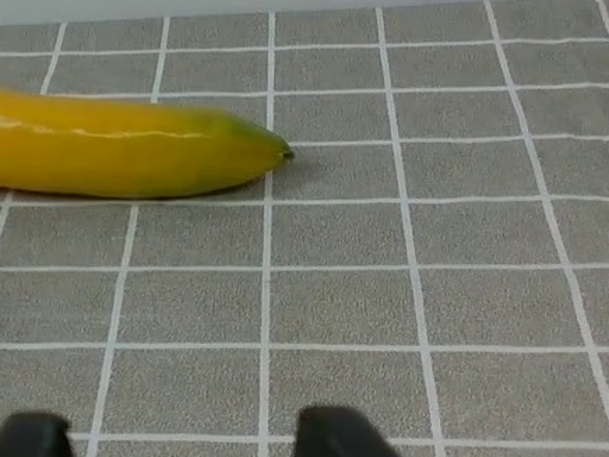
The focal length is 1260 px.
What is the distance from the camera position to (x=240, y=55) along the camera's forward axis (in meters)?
0.539

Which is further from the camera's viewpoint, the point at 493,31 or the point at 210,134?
the point at 493,31

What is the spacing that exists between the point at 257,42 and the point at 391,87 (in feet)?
0.231

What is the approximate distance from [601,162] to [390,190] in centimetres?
7.4

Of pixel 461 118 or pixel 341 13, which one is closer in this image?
pixel 461 118

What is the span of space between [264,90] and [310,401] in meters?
0.182

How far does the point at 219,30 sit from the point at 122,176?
0.142m

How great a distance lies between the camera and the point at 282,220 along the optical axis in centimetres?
43.7

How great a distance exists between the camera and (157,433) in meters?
0.355

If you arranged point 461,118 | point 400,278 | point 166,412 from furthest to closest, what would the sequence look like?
point 461,118 > point 400,278 > point 166,412

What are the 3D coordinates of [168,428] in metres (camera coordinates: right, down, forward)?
(-0.038, 0.056, 0.357)

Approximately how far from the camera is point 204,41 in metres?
0.550

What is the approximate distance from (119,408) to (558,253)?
0.150 metres

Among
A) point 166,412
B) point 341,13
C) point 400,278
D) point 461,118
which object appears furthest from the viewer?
point 341,13

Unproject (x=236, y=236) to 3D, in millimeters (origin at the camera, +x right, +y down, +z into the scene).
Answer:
(-23, 3, 430)

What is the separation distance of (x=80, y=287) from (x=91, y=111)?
68mm

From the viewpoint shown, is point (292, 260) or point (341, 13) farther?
point (341, 13)

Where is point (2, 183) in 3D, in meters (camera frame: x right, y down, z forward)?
(-0.109, -0.016, 0.448)

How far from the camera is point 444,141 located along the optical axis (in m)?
0.475

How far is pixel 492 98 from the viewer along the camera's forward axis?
1.642ft

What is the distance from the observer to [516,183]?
45.2cm

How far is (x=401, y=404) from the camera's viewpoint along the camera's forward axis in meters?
0.363

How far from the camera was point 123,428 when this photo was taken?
1.172ft
